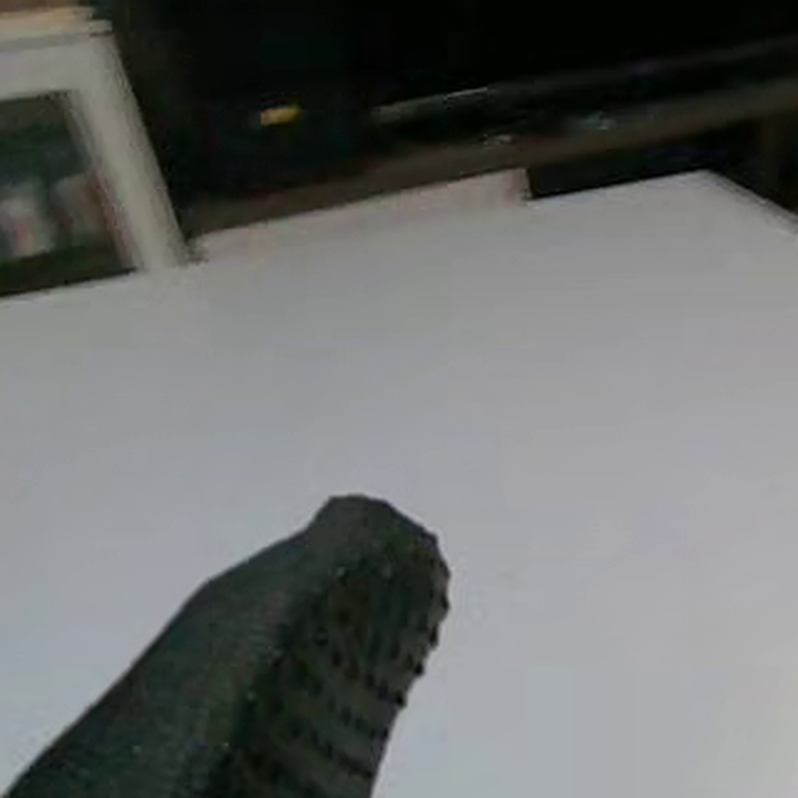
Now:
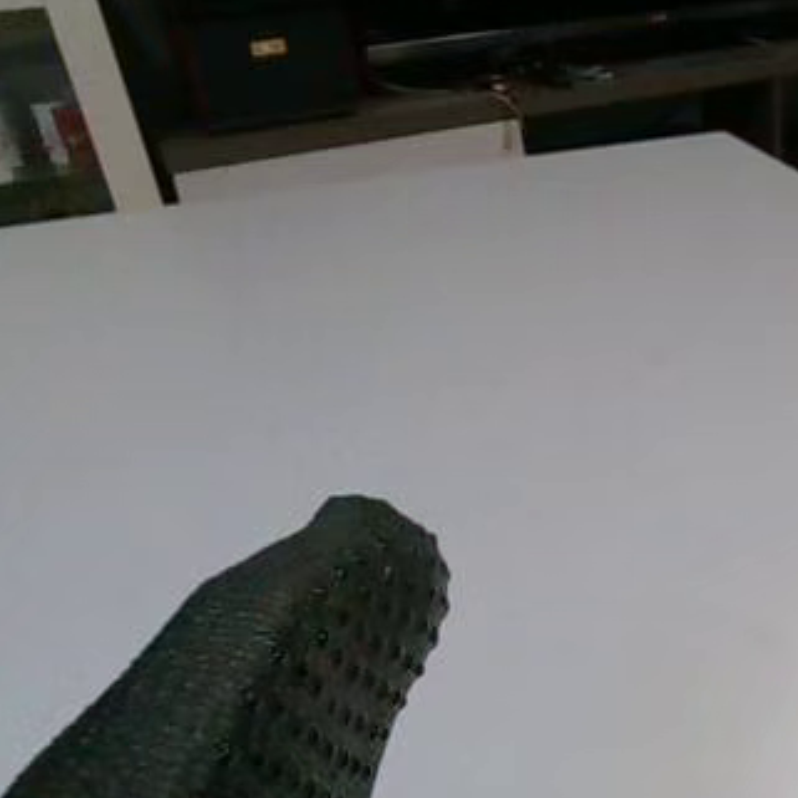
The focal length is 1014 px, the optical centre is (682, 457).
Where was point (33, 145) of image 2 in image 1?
[63, 216]
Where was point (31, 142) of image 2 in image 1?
[61, 214]
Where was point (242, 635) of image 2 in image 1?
on the gripper
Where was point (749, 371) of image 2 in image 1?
[730, 392]
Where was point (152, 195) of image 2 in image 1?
[175, 256]
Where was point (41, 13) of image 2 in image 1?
[70, 93]
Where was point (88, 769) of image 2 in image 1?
on the gripper
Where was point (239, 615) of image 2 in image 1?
on the gripper
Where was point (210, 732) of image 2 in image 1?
on the gripper
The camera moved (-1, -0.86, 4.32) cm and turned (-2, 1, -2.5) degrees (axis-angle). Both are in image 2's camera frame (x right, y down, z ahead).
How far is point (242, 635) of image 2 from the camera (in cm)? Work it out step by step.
Same point in image 1: it moves with the camera, so can't triangulate
Depth by eye ~ 7.0 cm
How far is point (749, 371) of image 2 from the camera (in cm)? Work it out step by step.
Same point in image 1: (730, 392)
Lens distortion: small
Without the rotation = (730, 392) rotated by (2, -1, 2.5) degrees = (716, 358)
Parallax in x = 716 - 749 = -33 px
Pixels from centre = 716 - 682 = 34 px
Depth = (focal length * move right - pixels from centre * move ahead) / parallax = (1014 * (-1) - 34 * 4.32) / (-33) = (-1014 - 146.88) / (-33) = -1160.88 / (-33) = 35.2 cm
